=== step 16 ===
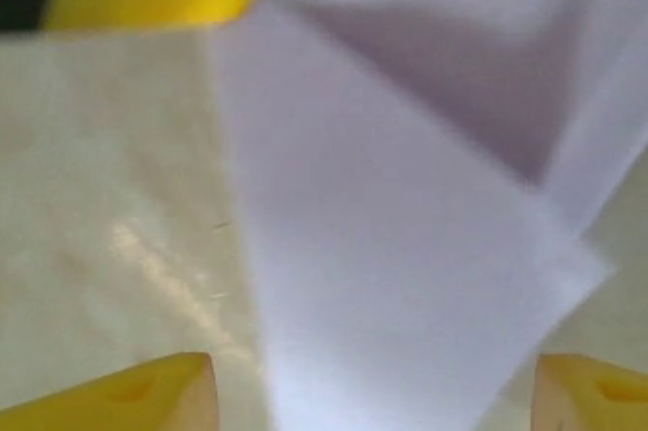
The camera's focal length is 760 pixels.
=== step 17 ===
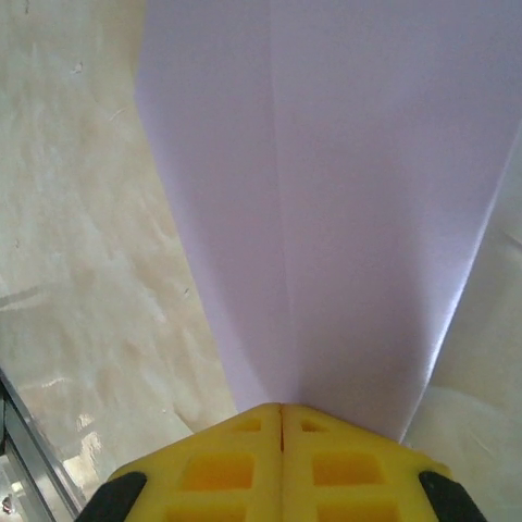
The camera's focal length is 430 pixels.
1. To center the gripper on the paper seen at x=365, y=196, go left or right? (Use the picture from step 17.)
Should be right.
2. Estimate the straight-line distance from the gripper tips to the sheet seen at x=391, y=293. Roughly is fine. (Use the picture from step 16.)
Distance is 7 centimetres.
